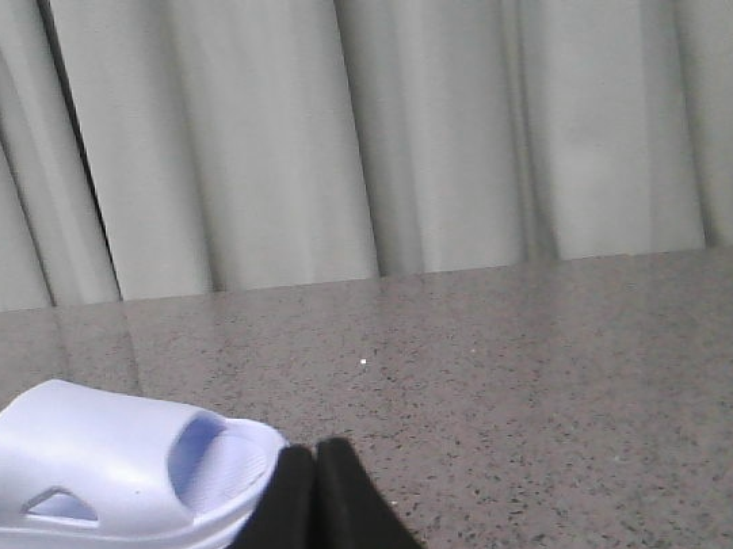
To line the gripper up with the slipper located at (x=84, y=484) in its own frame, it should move 91 mm left and 87 mm down.
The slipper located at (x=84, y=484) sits 179 mm from the gripper's fingertips.
